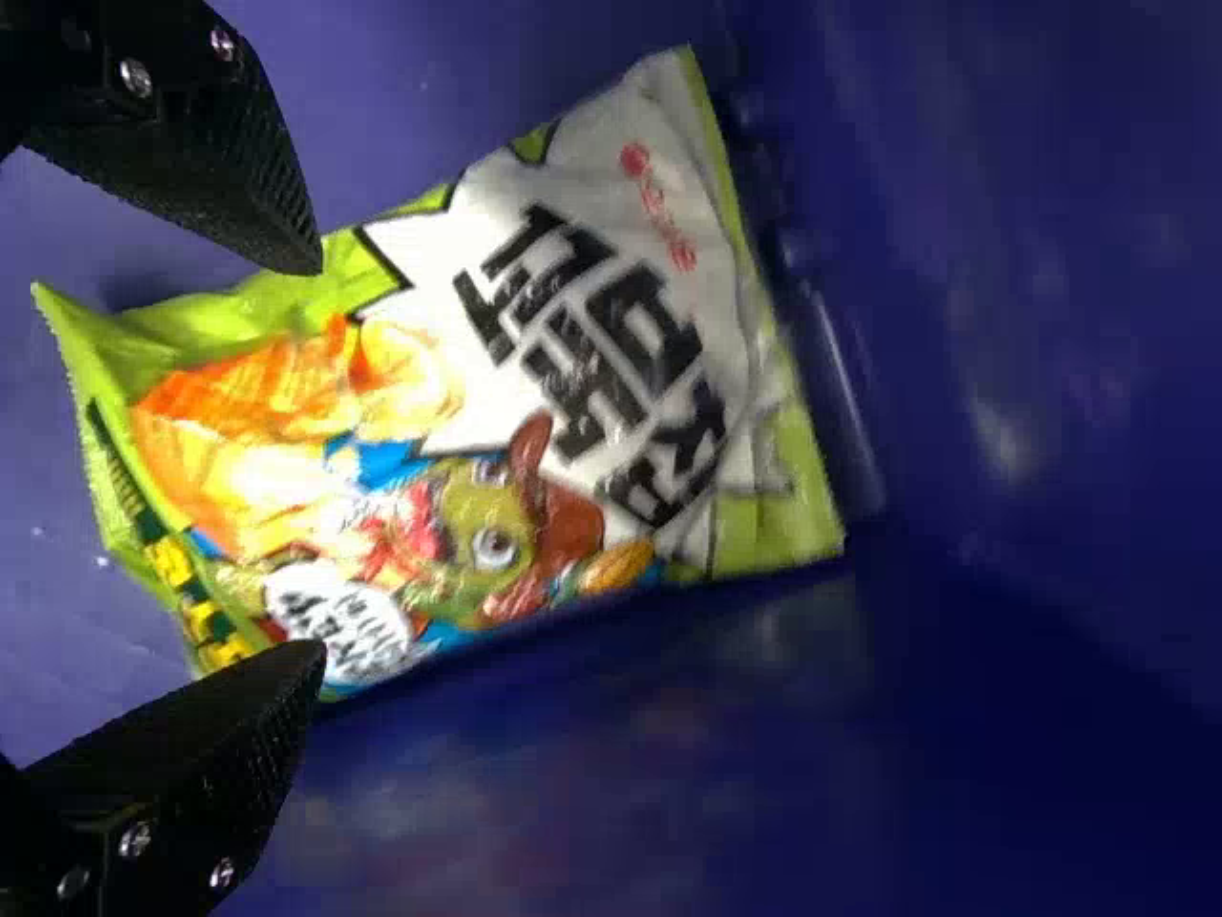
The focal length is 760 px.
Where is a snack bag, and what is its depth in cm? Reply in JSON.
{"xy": [556, 383], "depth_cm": 22.0}
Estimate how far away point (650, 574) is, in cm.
23.5
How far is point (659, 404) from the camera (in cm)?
22.3
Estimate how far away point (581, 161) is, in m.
0.224
